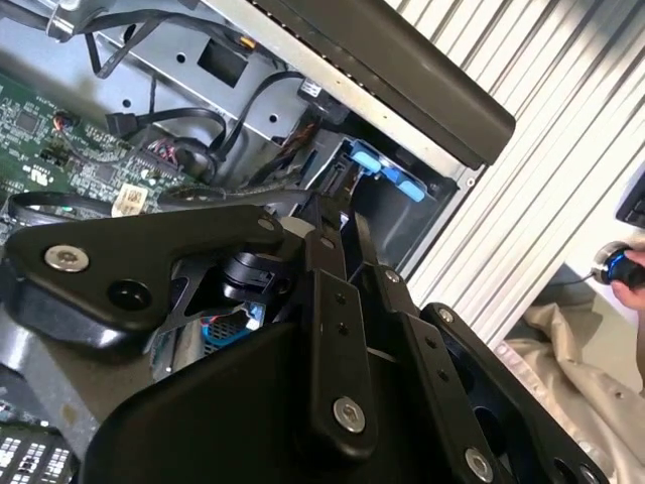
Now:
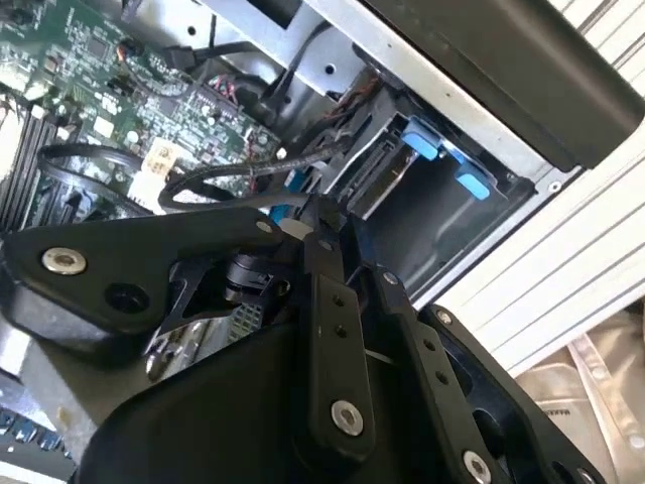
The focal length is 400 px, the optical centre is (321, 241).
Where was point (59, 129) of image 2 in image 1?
out of view
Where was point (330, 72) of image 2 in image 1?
[273, 120]
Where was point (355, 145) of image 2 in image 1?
[306, 175]
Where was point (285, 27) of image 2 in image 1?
[232, 86]
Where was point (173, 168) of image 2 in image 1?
[142, 209]
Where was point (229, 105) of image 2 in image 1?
[169, 166]
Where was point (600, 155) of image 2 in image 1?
[495, 154]
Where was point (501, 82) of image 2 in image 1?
[421, 104]
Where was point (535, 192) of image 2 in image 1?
[457, 188]
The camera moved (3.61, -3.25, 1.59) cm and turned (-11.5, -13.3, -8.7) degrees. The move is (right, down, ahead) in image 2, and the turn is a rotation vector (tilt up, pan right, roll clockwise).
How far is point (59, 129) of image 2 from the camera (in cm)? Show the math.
Same point in image 1: out of view, so can't triangulate
Depth by eye ≈ 29.4 cm
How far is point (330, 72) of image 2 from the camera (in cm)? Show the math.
Same point in image 1: (273, 120)
Lens distortion: small
With the camera's turn undone = (273, 120) rotated by (11.5, 13.3, 8.7) degrees = (393, 25)
Parallax in x = 393 - 330 = 63 px
Pixels from centre = 393 - 321 = 72 px
Depth = (focal length * move right - pixels from centre * move ahead) / parallax = (400 * 3.61 - 72 * 1.59) / 63 = (1444 - 114.48) / 63 = 1329.52 / 63 = 21.1 cm
